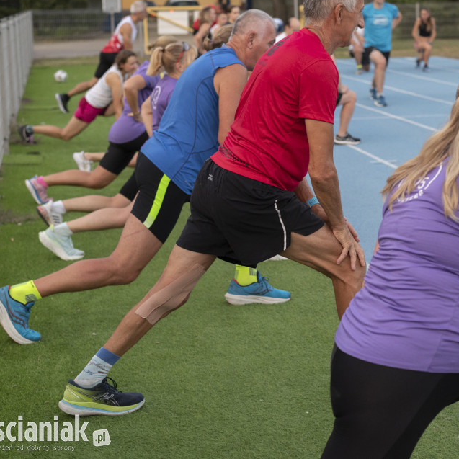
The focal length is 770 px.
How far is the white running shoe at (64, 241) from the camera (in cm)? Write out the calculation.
Edges: (44, 230), (82, 258)
Actual span across the view ≈ 39.3 cm
Apparent span = √((82 - 44)² + (258 - 230)²) = 47 px
Distance from the camera = focal length · actual span / apparent span = 770 · 39.3 / 47 = 643.9 cm
